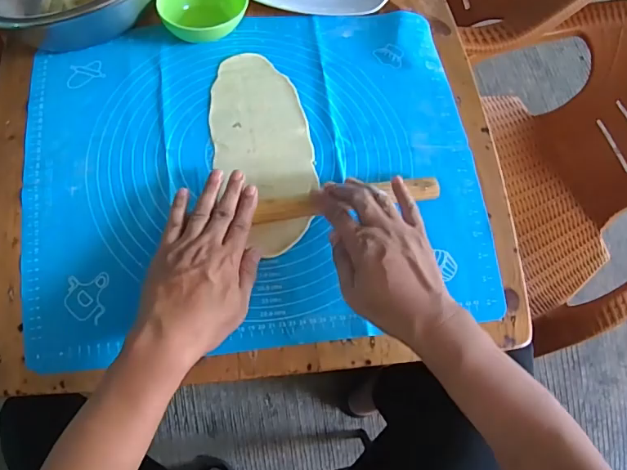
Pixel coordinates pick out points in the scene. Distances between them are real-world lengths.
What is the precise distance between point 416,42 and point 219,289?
0.404 meters

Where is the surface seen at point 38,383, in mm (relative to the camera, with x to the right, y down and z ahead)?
(-261, 133, 412)

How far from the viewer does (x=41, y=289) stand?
0.440 metres

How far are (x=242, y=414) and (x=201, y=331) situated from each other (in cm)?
68.1

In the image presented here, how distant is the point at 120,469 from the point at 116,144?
0.329 metres

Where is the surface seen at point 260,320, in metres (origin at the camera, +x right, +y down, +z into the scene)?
(-0.049, 0.080, 0.466)

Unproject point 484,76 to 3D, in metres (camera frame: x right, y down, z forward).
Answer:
(0.495, -0.474, 1.360)

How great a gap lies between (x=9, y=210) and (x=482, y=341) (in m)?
0.474

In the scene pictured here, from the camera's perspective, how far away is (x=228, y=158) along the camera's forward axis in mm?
510

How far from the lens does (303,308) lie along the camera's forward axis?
475 millimetres

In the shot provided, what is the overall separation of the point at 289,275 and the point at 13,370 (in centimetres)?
28.9

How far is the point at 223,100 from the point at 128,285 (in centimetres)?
22.6

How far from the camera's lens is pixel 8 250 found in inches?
17.58

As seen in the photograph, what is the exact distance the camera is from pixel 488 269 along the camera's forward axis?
1.716 ft

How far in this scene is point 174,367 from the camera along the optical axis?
1.208 feet

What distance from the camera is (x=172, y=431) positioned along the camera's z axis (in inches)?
37.81

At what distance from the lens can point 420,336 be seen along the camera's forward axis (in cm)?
39.0

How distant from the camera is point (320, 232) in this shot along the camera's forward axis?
0.497 meters
